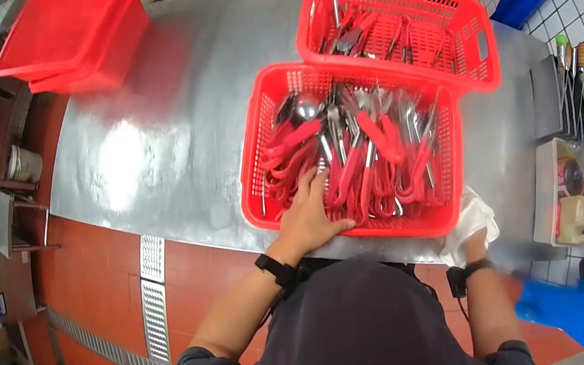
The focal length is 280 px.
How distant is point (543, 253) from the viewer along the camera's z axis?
22.40 inches

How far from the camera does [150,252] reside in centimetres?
156.7

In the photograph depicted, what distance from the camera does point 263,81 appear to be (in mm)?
551

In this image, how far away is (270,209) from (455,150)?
40.8cm

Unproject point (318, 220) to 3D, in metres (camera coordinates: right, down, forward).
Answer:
(0.043, 0.062, 0.452)

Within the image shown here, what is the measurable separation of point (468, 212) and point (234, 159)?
0.563 m

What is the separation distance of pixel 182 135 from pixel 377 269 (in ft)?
1.898

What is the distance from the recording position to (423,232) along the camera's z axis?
487 millimetres

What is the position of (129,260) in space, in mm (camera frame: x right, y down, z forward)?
(-1093, 481, 1553)

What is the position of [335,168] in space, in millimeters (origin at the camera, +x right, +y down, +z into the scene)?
(82, -27, 520)

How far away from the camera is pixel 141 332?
1.524m

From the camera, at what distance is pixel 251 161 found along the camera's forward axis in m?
0.540

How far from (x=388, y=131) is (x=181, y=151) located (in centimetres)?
51.5

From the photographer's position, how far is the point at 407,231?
0.495m

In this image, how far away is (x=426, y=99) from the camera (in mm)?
553

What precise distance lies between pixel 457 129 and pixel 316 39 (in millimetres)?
396

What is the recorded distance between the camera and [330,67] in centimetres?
54.0

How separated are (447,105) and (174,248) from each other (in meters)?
1.568
